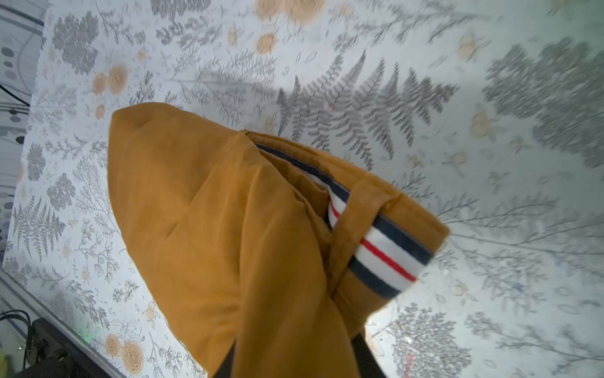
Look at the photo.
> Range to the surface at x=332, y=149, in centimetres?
20.3 cm
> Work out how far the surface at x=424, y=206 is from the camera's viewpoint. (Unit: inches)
7.0 in
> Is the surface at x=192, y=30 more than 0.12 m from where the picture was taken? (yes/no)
Yes
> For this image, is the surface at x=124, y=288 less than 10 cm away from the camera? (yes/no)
No
